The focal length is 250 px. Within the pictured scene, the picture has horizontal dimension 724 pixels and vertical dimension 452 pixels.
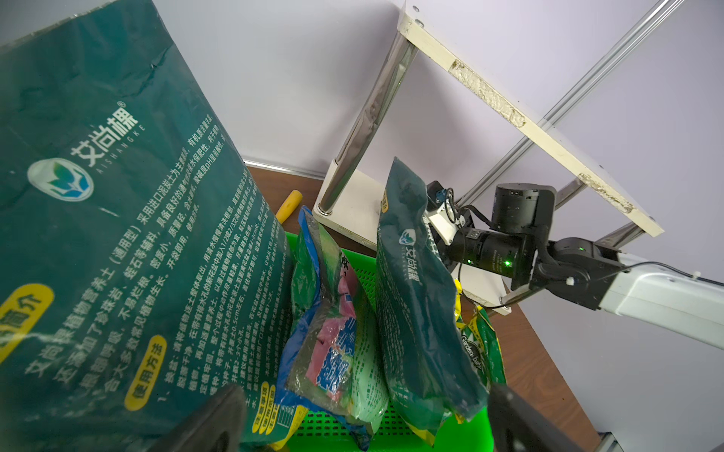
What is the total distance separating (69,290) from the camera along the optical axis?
0.316ft

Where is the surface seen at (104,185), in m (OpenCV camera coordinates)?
(-0.115, -0.023, 0.113)

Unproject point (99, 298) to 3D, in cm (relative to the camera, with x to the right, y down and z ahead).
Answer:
(-10.8, 2.2, 10.5)

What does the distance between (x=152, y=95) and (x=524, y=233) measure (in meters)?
0.378

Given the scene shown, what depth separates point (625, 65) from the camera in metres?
0.600

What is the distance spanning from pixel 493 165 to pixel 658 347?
555 millimetres

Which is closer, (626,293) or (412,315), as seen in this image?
(412,315)

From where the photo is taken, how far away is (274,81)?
1.455ft

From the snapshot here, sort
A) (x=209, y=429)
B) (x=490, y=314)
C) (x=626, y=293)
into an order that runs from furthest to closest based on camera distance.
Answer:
(x=490, y=314) > (x=626, y=293) > (x=209, y=429)

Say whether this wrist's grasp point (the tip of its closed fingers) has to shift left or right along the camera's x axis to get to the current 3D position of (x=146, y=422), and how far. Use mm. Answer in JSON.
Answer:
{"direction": "left", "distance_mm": 95}

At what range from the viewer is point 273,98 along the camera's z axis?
1.524ft

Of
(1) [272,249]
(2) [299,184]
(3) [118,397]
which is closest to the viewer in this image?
(3) [118,397]

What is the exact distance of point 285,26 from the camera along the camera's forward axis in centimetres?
39.0

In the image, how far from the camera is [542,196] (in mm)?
305

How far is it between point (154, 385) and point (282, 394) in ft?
0.227

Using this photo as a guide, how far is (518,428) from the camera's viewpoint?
0.232 ft

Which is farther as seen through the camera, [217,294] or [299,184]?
[299,184]

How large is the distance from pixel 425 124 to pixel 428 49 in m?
0.376

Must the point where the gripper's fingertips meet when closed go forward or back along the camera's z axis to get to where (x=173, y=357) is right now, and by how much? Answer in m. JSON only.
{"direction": "forward", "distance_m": 0.033}

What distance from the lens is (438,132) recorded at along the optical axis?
65.9 centimetres

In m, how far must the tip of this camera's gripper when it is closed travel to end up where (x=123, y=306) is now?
0.110

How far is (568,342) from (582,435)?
0.618 feet

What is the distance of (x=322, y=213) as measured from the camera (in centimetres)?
45.4

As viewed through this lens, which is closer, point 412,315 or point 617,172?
point 412,315

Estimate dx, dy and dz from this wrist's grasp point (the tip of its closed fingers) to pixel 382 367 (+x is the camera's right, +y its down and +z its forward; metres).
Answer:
(0.022, 0.081, 0.186)

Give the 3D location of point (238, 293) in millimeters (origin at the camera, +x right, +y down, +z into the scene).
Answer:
(-90, 36, 184)

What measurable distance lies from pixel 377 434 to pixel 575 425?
53.2 centimetres
